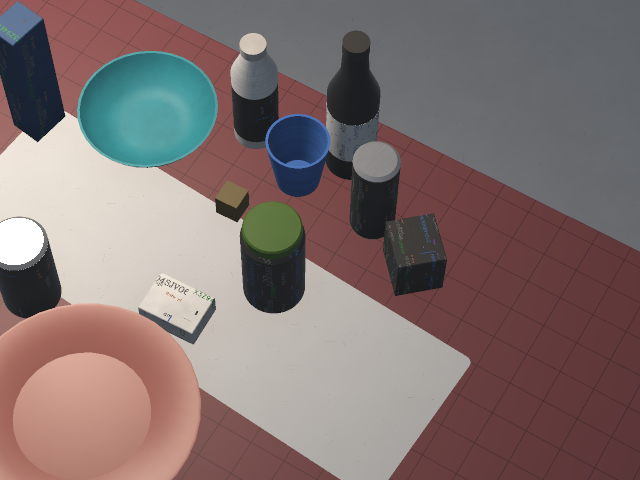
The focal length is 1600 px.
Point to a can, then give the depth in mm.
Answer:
(374, 188), 1754 mm

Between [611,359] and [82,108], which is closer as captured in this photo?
[611,359]

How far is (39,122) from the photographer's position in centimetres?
189.2

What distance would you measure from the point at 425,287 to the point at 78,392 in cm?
40.5

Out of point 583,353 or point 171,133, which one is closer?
point 583,353

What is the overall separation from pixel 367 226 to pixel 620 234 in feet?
2.88

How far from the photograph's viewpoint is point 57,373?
5.781 feet

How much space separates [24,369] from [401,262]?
43.1cm

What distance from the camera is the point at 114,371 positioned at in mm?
1764

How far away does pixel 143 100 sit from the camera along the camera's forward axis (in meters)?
1.94

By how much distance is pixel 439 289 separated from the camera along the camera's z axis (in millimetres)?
1824

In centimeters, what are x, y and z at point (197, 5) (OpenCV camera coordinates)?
(-21.5, -41.2, 281.4)

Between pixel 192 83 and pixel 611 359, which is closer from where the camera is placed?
pixel 611 359

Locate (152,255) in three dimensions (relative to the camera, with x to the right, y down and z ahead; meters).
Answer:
(-0.193, 0.018, 1.842)

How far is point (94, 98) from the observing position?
1.92 metres

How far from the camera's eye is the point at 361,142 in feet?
6.00

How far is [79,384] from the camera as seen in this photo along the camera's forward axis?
1756 mm

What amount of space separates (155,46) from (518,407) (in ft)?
2.11

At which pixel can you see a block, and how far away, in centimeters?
[232, 201], 184.1 centimeters
